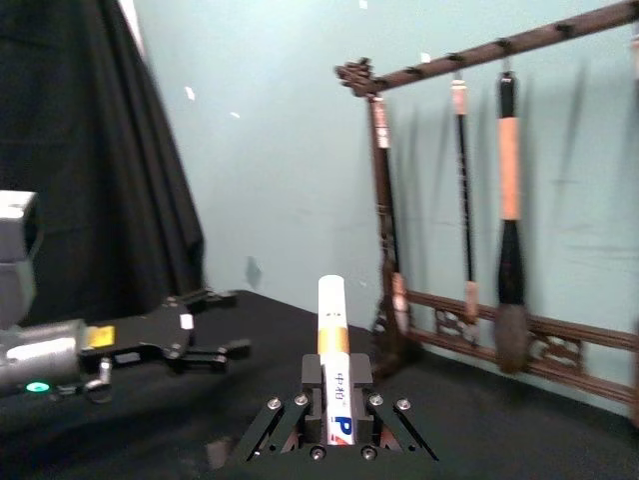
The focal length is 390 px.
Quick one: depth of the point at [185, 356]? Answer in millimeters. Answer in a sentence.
From where the picture was taken, the point at [185, 356] is about 356 mm away.
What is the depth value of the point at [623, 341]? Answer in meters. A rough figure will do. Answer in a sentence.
The point at [623, 341] appears at a camera distance of 0.29 m.
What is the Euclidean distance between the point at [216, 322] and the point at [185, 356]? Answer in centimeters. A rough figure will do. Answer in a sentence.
In the real scene, the point at [216, 322] and the point at [185, 356] are separated by 37 cm, point to point.
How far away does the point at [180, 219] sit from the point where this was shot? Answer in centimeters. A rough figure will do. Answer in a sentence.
In camera coordinates, the point at [180, 219] has a depth of 101 cm.
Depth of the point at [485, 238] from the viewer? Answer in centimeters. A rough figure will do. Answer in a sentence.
The point at [485, 238] is at a depth of 42 cm.
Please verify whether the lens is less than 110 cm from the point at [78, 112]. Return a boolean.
True
